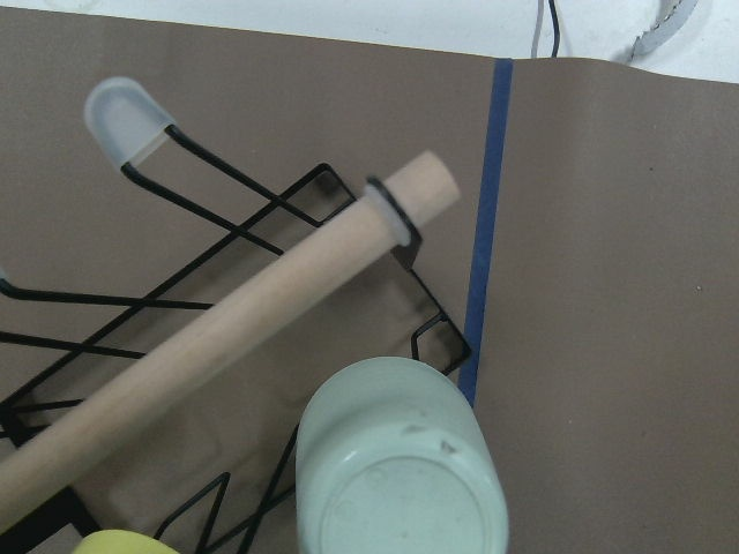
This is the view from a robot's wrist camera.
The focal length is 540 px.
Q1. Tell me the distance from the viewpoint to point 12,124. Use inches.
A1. ~12.3 in

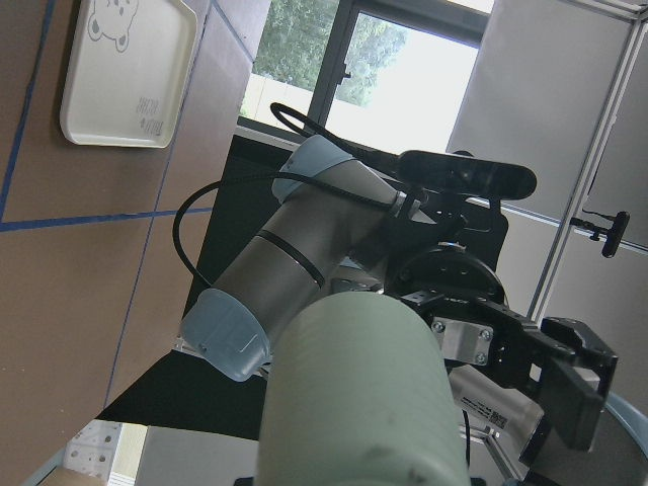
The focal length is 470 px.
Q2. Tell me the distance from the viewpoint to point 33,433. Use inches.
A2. ~26.5 in

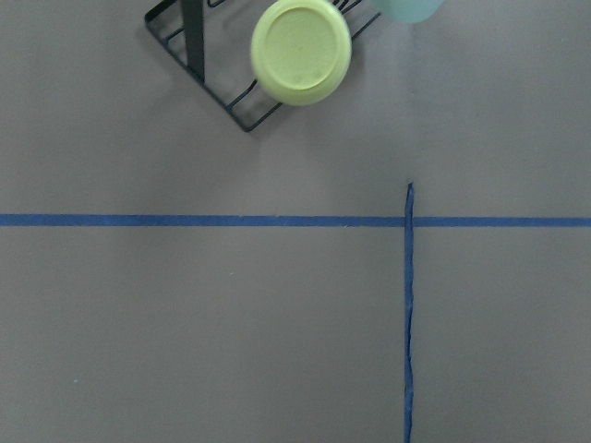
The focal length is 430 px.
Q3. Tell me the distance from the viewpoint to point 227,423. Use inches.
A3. ~15.5 in

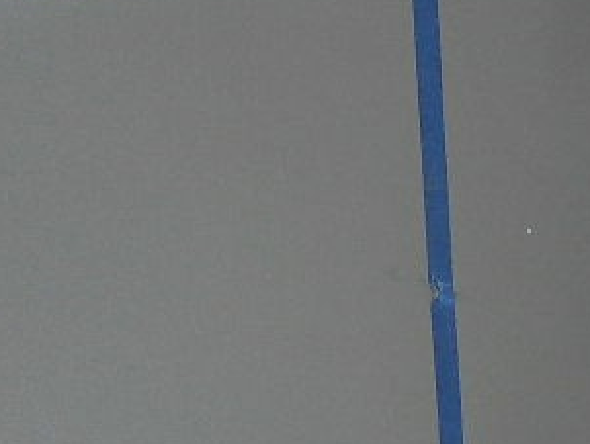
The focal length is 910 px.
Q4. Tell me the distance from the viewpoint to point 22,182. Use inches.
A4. ~15.0 in

